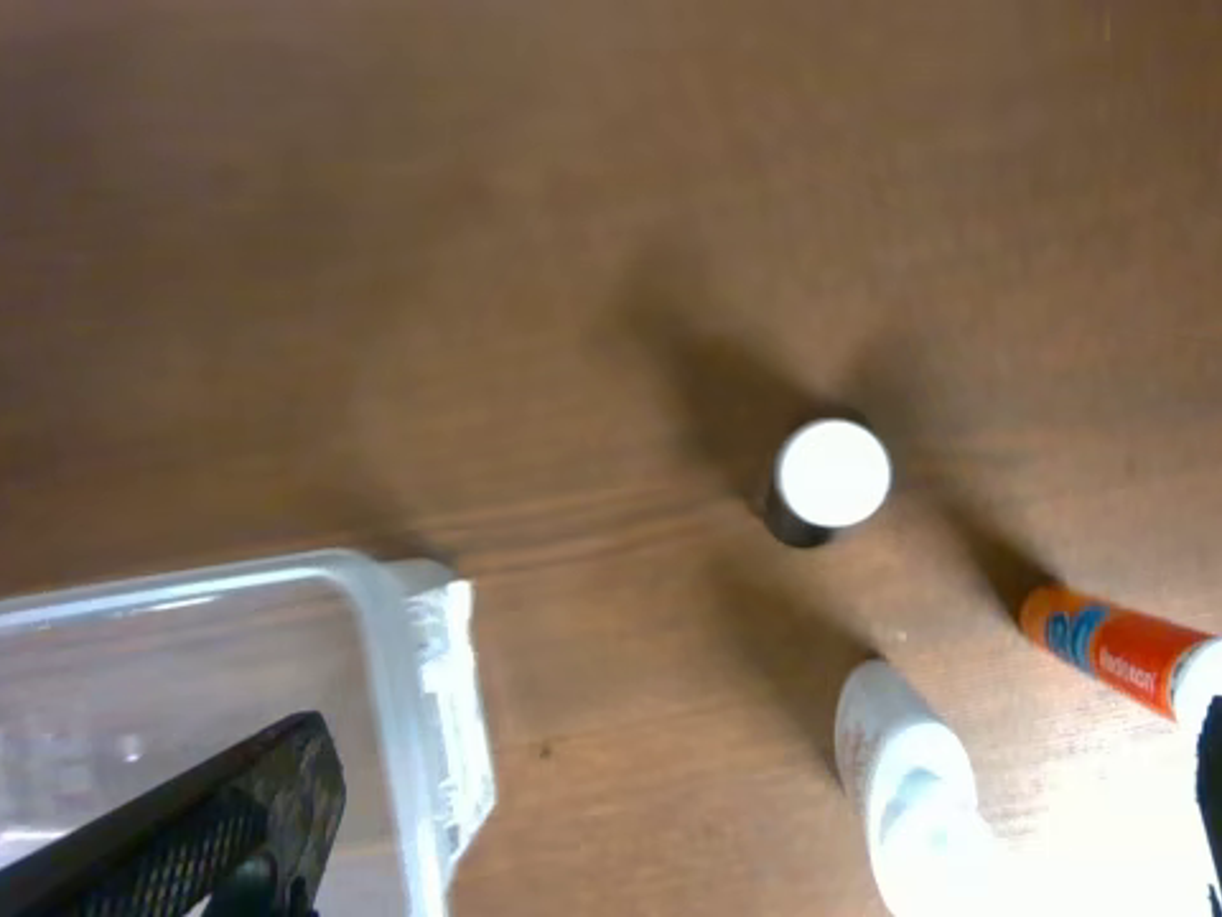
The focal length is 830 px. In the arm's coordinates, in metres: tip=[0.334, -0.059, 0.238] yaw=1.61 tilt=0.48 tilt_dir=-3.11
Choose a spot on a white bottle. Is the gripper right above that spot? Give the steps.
White bottle: pixel (938, 862)
Spot straight below the gripper: (737, 574)
Gap right in the picture ≈ 0.054 m
Gap up in the picture ≈ -0.067 m
Picture right, in the arm's axes = (cos(yaw), sin(yaw)) = (cos(1.61), sin(1.61)) = (-0.039, 0.999)
Picture up, in the arm's axes = (-sin(yaw), cos(yaw)) = (-0.999, -0.039)
Move = gap right · picture right + gap up · picture up = 0.054 · (-0.039, 0.999) + (-0.067) · (-0.999, -0.039) = (0.065, 0.057) m
Goal = tip + move = (0.334, -0.059) + (0.065, 0.057) = (0.399, -0.002) m
Distance to move = √(0.065² + 0.057²) = 0.086 m
Lined up (within 0.02 m)? 0.086 ≥ 0.02, so no
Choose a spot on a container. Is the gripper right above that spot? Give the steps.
Container: pixel (100, 683)
Spot straight below the gripper: (737, 574)
Gap right in the picture ≈ -0.265 m
Gap up in the picture ≈ -0.048 m
Picture right, in the arm's axes = (cos(yaw), sin(yaw)) = (cos(1.61), sin(1.61)) = (-0.039, 0.999)
Picture up, in the arm's axes = (-sin(yaw), cos(yaw)) = (-0.999, -0.039)
Move = gap right · picture right + gap up · picture up = -0.265 · (-0.039, 0.999) + (-0.048) · (-0.999, -0.039) = (0.058, -0.263) m
Goal = tip + move = (0.334, -0.059) + (0.058, -0.263) = (0.392, -0.322) m
Distance to move = √(0.058² + (-0.263)²) = 0.269 m
Lined up (within 0.02 m)? 0.269 ≥ 0.02, so no
